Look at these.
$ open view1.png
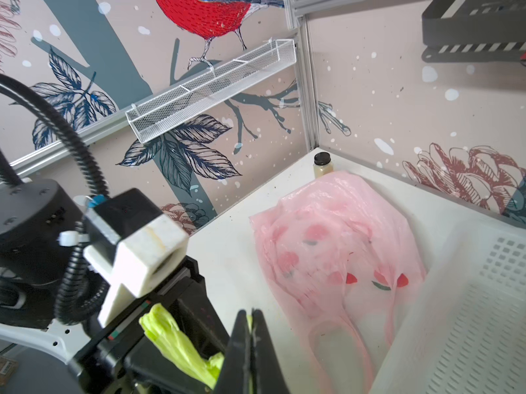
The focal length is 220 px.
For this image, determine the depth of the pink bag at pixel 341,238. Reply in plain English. The pink bag at pixel 341,238 sits 54.9 centimetres from the camera.
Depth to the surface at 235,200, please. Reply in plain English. The camera sees the surface at 235,200 at a depth of 81.5 centimetres.
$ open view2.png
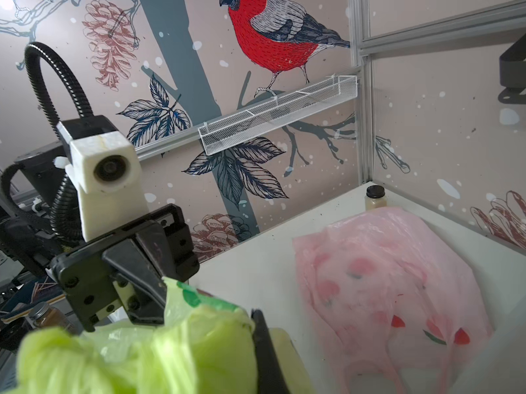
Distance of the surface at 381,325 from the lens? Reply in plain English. From the viewpoint of this photo, the surface at 381,325 is 44.8 centimetres away.
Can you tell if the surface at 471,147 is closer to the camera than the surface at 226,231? yes
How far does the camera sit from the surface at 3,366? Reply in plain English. The depth of the surface at 3,366 is 56.7 centimetres.
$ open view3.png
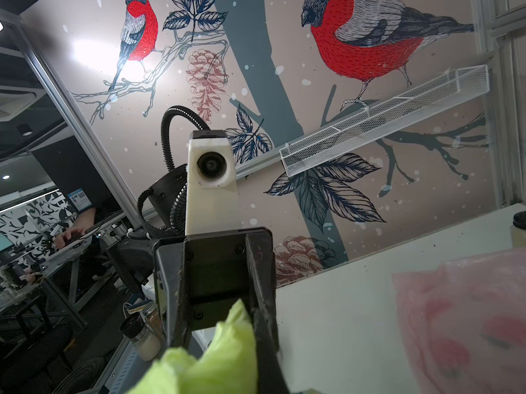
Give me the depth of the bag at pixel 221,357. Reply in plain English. The camera is separated from the bag at pixel 221,357 by 6.9 centimetres.
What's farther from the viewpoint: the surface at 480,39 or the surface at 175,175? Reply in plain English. From the camera's viewpoint, the farther of the surface at 480,39 and the surface at 175,175 is the surface at 480,39.
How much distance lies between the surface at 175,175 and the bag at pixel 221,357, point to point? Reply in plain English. In the real scene, the surface at 175,175 and the bag at pixel 221,357 are separated by 20.5 centimetres, point to point.
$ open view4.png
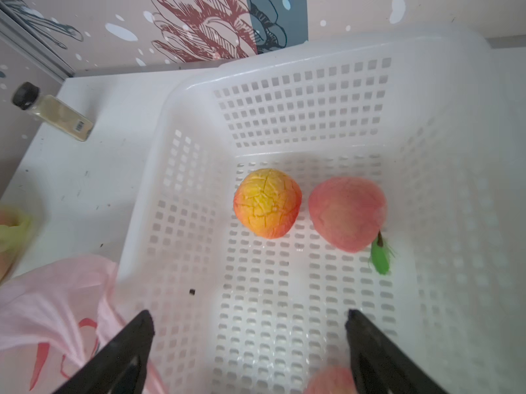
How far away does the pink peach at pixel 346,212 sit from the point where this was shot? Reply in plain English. The camera's distance to the pink peach at pixel 346,212 comes out to 18.6 centimetres.
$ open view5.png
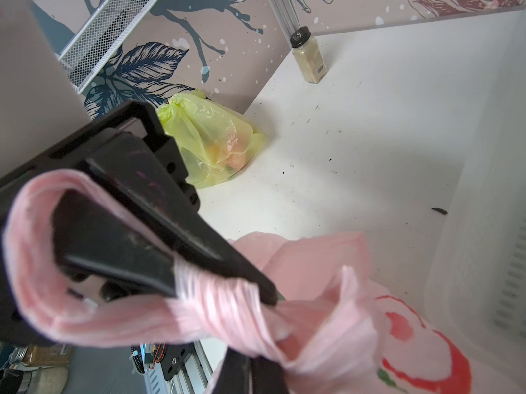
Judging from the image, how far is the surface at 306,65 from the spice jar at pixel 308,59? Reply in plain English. From the surface at 306,65 to the spice jar at pixel 308,59 it is 1.5 centimetres.
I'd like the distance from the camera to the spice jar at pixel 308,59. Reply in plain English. Measured from the camera, the spice jar at pixel 308,59 is 49.2 centimetres away.
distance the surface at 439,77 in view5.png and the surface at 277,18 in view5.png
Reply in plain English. Between the surface at 439,77 in view5.png and the surface at 277,18 in view5.png, the distance is 50.4 centimetres.
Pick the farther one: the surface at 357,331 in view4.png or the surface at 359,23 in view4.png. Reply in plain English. Between the surface at 357,331 in view4.png and the surface at 359,23 in view4.png, the greater distance from the camera belongs to the surface at 359,23 in view4.png.
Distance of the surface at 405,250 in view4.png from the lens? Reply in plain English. The z-distance from the camera to the surface at 405,250 in view4.png is 21.7 centimetres.
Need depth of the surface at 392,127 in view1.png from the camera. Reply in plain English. The surface at 392,127 in view1.png has a depth from the camera of 62.9 centimetres.
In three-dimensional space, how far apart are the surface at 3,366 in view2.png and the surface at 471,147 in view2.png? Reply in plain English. The 3D distance between the surface at 3,366 in view2.png and the surface at 471,147 in view2.png comes to 132.6 centimetres.
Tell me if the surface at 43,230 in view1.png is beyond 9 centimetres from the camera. yes
